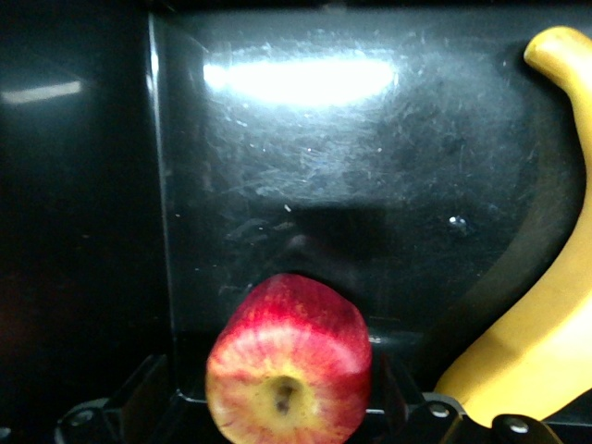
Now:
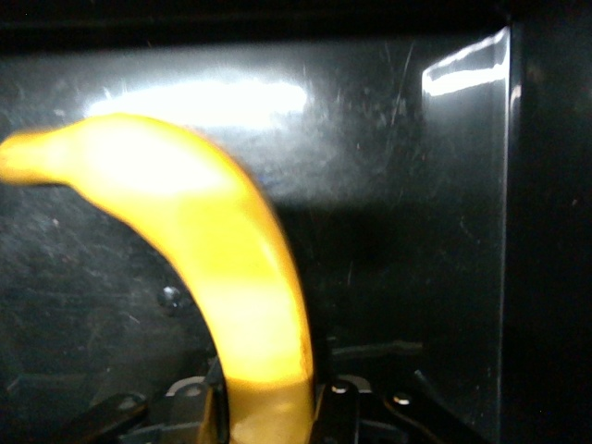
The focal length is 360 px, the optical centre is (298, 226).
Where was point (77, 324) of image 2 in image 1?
[372, 240]
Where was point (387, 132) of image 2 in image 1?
out of view
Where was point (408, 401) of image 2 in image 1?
on the gripper
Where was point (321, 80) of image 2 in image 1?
out of view
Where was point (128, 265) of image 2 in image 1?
[427, 194]
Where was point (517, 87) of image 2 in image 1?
out of view
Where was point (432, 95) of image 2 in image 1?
out of view
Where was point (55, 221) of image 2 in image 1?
[375, 149]
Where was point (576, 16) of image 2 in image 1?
out of view
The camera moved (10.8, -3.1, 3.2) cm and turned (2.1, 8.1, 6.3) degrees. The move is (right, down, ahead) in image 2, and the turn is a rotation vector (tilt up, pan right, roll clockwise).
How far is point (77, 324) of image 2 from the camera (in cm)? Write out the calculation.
Match in image 1: (372, 240)
Lens distortion: small
Corrected for the turn = (372, 240) rotated by (-2.1, -8.1, -6.3) degrees = (322, 248)
Shift in x = 322 - 77 = 245 px
Pixels from centre = 322 - 298 = 24 px
Depth = (focal length · move right - pixels from centre · move ahead) / shift = (360 · 10.8 - 24 · 3.2) / 245 = (3888 - 76.8) / 245 = 3811.2 / 245 = 15.6 cm
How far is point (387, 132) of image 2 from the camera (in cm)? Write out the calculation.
Match in image 1: out of view, so can't triangulate
Depth by eye ≈ 14.8 cm
